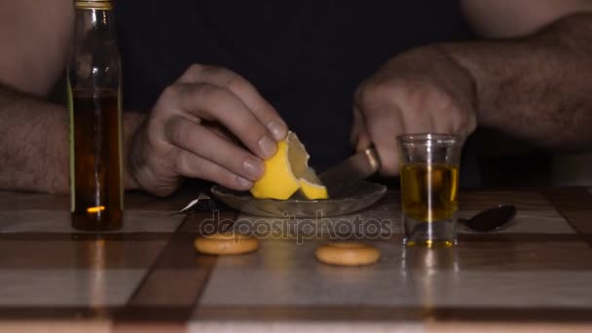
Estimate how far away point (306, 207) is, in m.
1.474
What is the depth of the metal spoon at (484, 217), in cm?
143.9
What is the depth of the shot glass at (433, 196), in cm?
137.8
